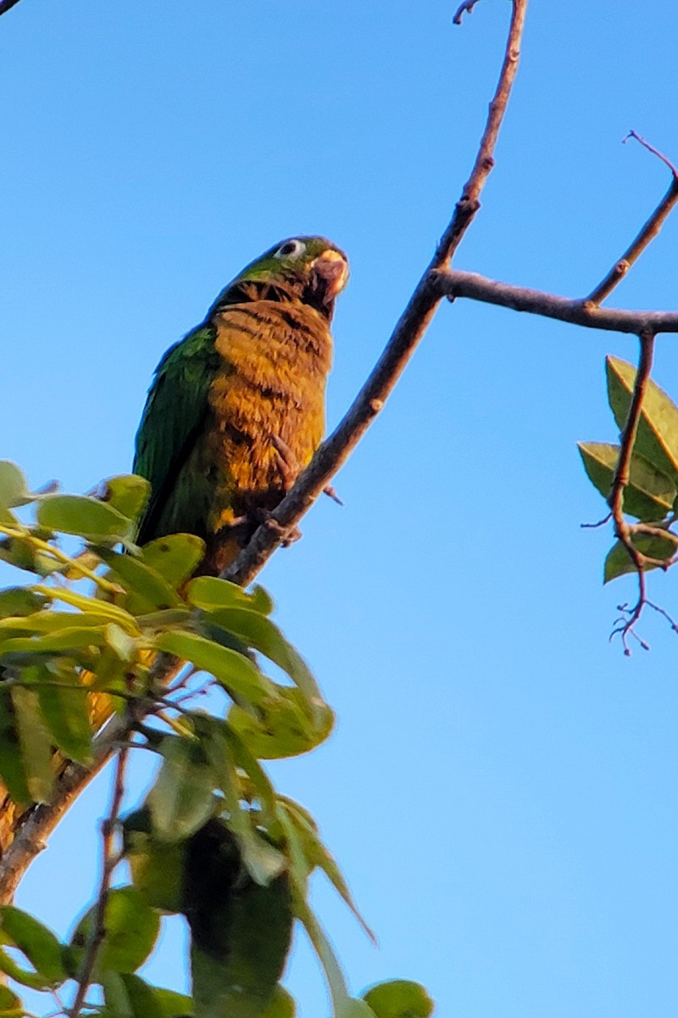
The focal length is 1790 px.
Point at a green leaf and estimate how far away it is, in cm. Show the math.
Pixel: (237, 819)
Endpoints: (202, 714), (268, 884)
Apparent size = √((268 - 202)² + (884 - 714)²) = 182 px
True size ≈ 7.9 cm
Depth = focal length × true size / apparent size = 1790 × 7.9 / 182 = 77.7 cm
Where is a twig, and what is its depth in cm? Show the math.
Pixel: (623, 482)
Endpoints: (626, 656), (645, 332)
Apparent size = √((645 - 626)² + (656 - 332)²) = 325 px
True size ≈ 16.7 cm
Depth = focal length × true size / apparent size = 1790 × 16.7 / 325 = 92.0 cm
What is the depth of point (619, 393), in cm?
92.7
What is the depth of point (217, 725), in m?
0.787
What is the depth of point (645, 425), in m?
0.919
